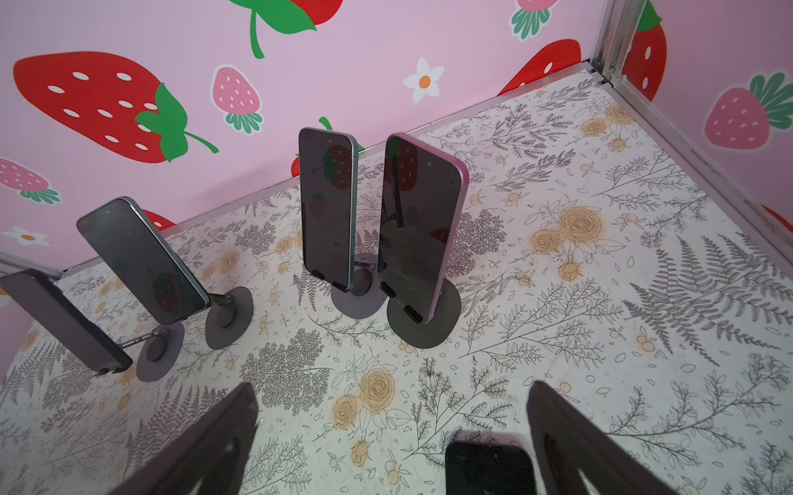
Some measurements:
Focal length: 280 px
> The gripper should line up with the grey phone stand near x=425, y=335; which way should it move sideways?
right
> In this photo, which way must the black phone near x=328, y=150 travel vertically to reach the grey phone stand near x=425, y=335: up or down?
down
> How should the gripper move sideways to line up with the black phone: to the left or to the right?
left
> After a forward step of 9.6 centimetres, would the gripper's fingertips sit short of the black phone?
yes
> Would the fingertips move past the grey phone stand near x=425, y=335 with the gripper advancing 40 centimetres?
yes
